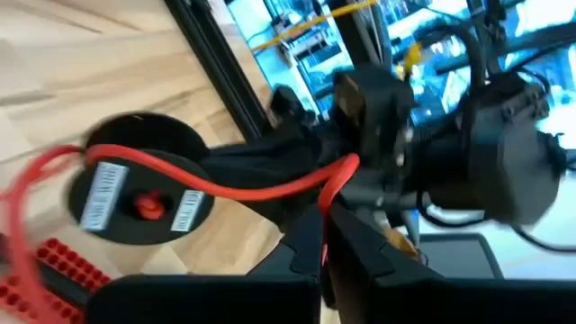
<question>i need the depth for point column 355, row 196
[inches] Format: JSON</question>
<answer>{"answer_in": 7.8}</answer>
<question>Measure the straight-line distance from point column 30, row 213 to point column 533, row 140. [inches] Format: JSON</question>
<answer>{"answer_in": 13.8}</answer>
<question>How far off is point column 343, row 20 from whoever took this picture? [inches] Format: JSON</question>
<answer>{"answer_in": 29.7}</answer>
